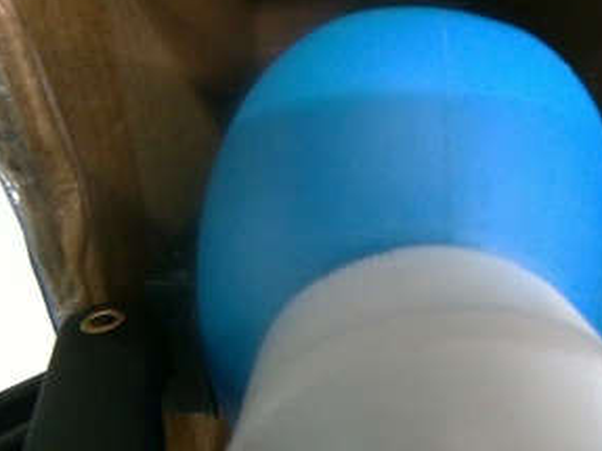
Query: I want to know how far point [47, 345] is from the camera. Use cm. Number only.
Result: 30.7
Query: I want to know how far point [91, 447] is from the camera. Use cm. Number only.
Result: 6.3
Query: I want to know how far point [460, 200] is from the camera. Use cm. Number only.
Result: 7.4
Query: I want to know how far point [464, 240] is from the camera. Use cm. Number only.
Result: 7.4
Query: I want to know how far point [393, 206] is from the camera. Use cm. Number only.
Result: 7.4
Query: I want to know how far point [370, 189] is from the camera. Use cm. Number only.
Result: 7.5
